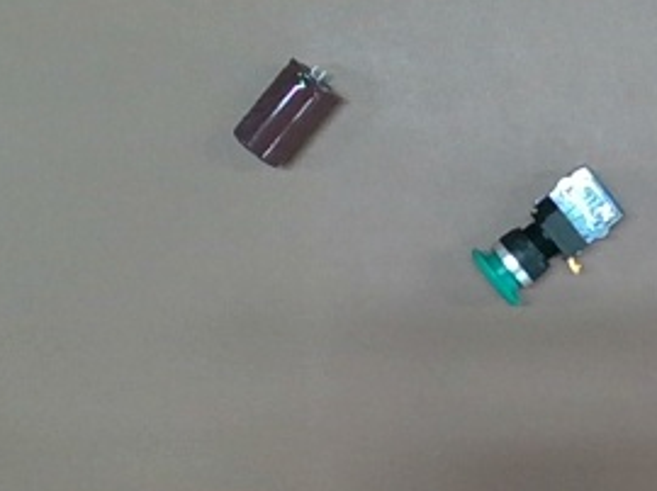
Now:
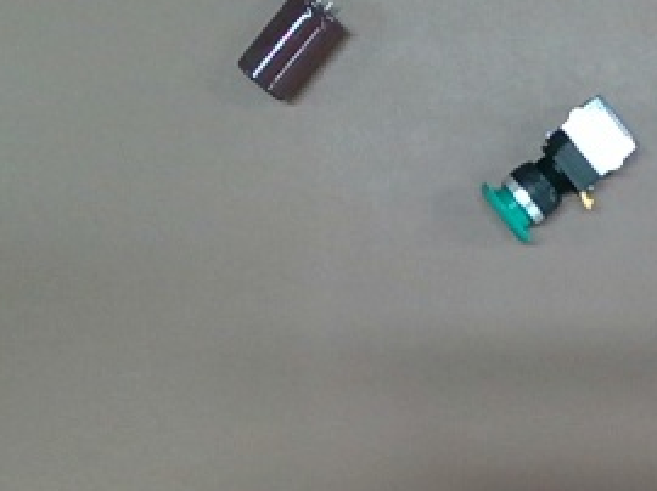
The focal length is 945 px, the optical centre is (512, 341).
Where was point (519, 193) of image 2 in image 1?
[508, 259]
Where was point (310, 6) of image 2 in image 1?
[303, 77]
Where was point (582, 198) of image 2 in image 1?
[570, 262]
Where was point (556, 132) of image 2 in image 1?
[543, 200]
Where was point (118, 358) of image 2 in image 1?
[117, 413]
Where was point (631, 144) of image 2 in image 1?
[617, 213]
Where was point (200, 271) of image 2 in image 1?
[197, 329]
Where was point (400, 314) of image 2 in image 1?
[392, 372]
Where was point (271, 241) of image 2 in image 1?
[266, 301]
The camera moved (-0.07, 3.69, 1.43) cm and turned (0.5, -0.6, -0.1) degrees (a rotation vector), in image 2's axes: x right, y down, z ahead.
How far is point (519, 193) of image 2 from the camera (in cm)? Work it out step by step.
Same point in image 1: (508, 259)
Lens distortion: small
Without the rotation = (508, 259) rotated by (-0.5, 0.6, 0.1) degrees = (518, 267)
Parallax in y = 267 - 193 = 74 px
Pixels from centre = 267 - 341 = -74 px
Depth = (focal length * move down - pixels from centre * move ahead) / parallax = (945 * 3.69 - (-74) * 1.43) / 74 = (3487.05 - (-105.82)) / 74 = 3592.87 / 74 = 48.6 cm
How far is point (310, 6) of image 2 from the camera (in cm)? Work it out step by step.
Same point in image 1: (303, 77)
Lens distortion: small
Without the rotation = (303, 77) rotated by (-0.5, 0.6, 0.1) degrees = (314, 86)
Parallax in y = 86 - 6 = 80 px
Pixels from centre = 86 - 341 = -255 px
Depth = (focal length * move down - pixels from centre * move ahead) / parallax = (945 * 3.69 - (-255) * 1.43) / 80 = (3487.05 - (-364.65)) / 80 = 3851.7 / 80 = 48.1 cm
